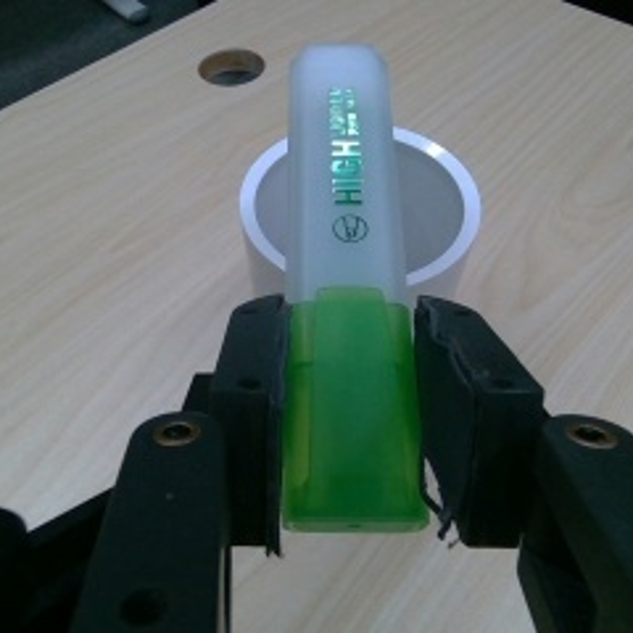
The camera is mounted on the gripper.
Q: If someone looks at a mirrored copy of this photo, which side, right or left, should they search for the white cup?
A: left
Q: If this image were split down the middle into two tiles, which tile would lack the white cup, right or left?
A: left
